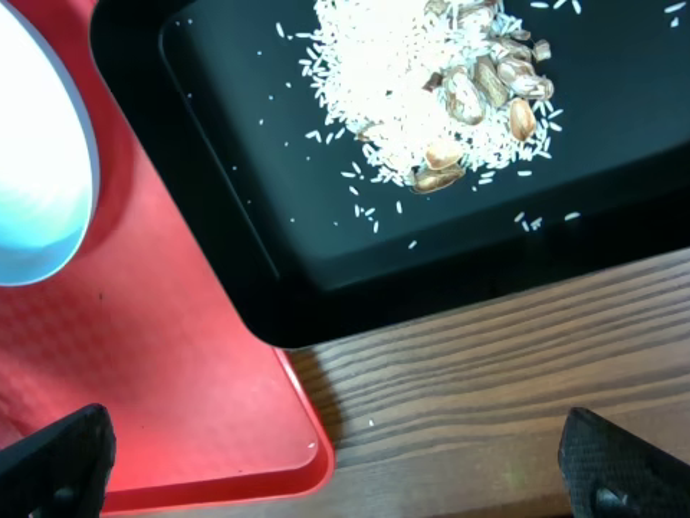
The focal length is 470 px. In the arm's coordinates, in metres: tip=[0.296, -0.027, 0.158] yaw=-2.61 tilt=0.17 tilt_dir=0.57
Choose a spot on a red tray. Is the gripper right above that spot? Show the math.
Red tray: at (125, 337)
Going straight down, the gripper lands at: (392, 193)
Error right in the picture ≈ -0.180 m
Error up in the picture ≈ -0.117 m
Picture right, in the arm's axes = (cos(yaw), sin(yaw)) = (cos(-2.61), sin(-2.61)) = (-0.862, -0.507)
Picture up, in the arm's axes = (-sin(yaw), cos(yaw)) = (0.507, -0.862)
Move = error right × picture right + error up × picture up = -0.180 × (-0.862, -0.507) + (-0.117) × (0.507, -0.862) = (0.096, 0.192) m
New position = tip + move = (0.296, -0.027) + (0.096, 0.192) = (0.392, 0.165) m
Distance to move = √(0.096² + 0.192²) = 0.215 m
Lined up (within 0.02 m)? 0.215 ≥ 0.02, so no
